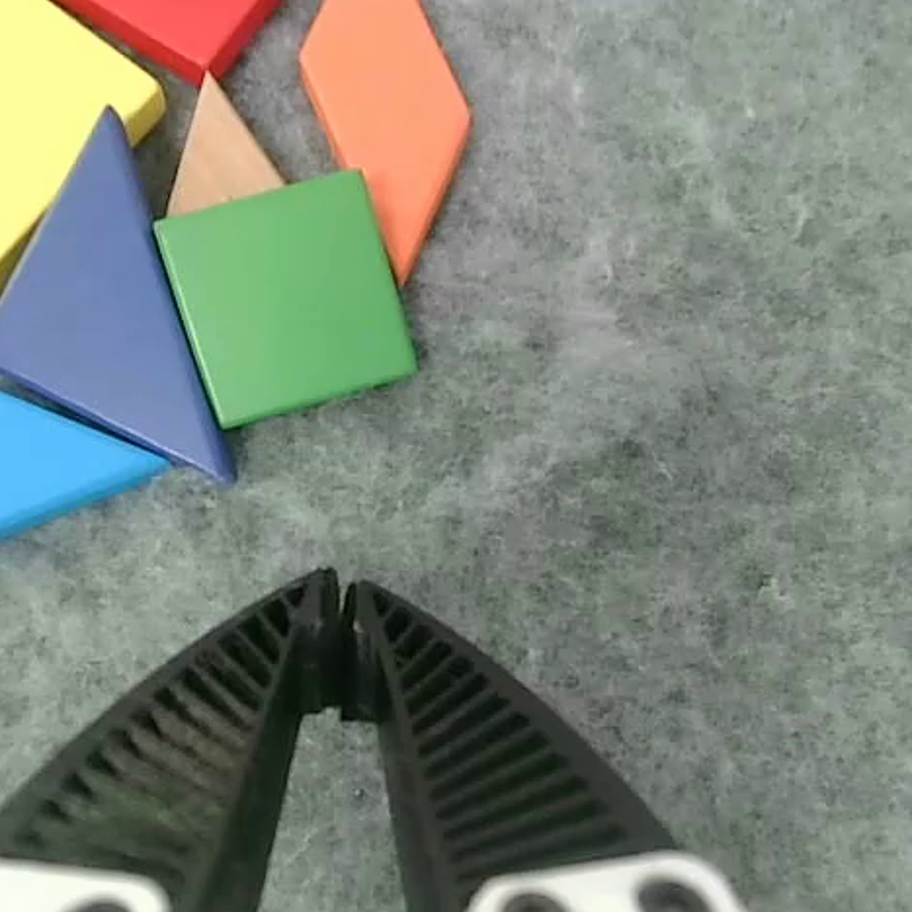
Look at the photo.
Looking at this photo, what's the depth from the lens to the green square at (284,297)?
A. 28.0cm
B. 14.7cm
B
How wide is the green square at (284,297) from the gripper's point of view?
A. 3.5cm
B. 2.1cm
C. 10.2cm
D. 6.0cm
A
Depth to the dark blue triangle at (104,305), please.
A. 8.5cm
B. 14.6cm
B
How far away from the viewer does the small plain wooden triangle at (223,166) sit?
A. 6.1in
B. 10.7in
A
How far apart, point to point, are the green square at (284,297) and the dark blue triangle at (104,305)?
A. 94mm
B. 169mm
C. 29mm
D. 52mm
C
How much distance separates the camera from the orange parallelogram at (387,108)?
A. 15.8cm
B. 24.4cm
A
